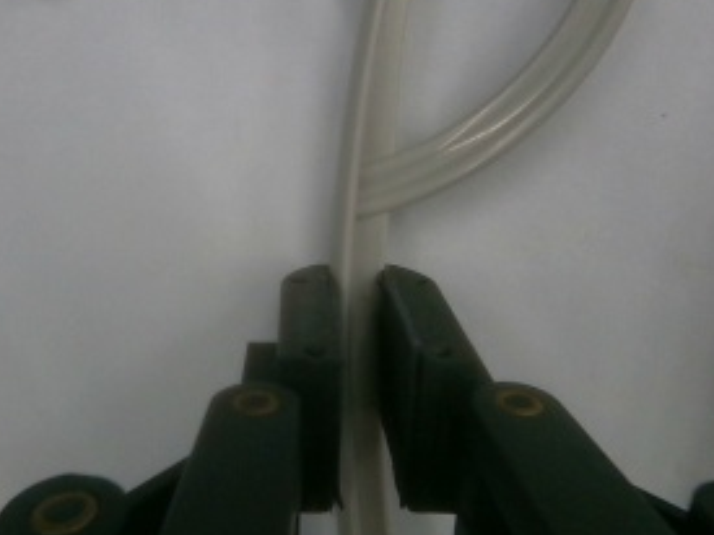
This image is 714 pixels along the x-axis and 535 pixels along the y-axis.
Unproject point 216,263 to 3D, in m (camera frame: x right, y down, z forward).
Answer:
(-0.028, -0.001, 0.111)

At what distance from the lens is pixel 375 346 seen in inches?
3.65

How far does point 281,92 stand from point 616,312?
81 mm

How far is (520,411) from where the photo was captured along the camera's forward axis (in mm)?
65

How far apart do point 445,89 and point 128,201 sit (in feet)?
0.223

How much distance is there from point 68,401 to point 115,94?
6.3cm

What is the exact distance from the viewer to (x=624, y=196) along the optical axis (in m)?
0.120

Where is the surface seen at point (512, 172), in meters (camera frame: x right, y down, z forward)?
(0.031, -0.019, 0.118)

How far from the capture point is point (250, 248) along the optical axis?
0.368ft

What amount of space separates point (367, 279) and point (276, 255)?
27 mm

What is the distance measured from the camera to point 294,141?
11.5 centimetres

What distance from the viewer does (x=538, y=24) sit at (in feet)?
0.397

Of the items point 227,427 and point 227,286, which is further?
point 227,286

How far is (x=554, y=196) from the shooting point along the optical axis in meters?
0.119

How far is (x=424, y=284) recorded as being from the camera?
9.0cm

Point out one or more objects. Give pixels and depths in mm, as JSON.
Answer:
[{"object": "thin bar", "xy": [357, 222], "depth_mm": 93}]
